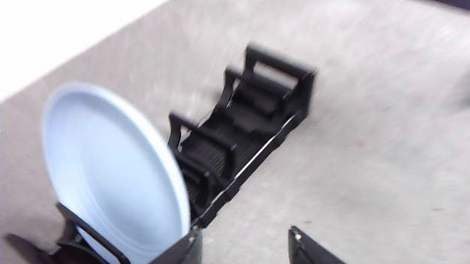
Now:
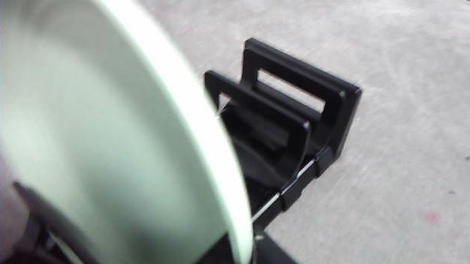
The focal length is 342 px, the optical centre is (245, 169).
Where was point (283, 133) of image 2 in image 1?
[273, 101]
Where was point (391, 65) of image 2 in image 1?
[342, 50]
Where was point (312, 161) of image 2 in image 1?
[291, 118]
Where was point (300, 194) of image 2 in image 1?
[286, 137]
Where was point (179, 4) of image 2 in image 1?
[189, 14]
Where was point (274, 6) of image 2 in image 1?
[259, 10]
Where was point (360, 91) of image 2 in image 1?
[315, 74]
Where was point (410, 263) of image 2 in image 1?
[347, 167]
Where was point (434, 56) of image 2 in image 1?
[372, 42]
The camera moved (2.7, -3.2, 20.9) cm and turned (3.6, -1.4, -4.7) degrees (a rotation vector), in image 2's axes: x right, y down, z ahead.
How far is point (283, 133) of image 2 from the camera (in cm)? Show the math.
Match in image 1: (273, 101)
Lens distortion: small
Corrected for the turn = (273, 101) rotated by (-3.6, 1.4, 4.7) degrees = (286, 126)
Disparity in y = 126 − 133 = -7 px, too small to triangulate
Depth ≈ 29.0 cm
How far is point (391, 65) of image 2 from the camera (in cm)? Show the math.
Match in image 1: (342, 50)
Lens distortion: small
Corrected for the turn = (342, 50) rotated by (-3.6, 1.4, 4.7) degrees = (358, 81)
Disparity in x = 358 − 391 = -33 px
Pixels from centre = 358 − 245 = 113 px
Depth = (focal length × move right − pixels from centre × move ahead) / disparity = (342 × 2.7 − 113 × 20.9) / (-33) = (923.4 − 2361.7) / (-33) = -1438.3 / (-33) = 43.6 cm
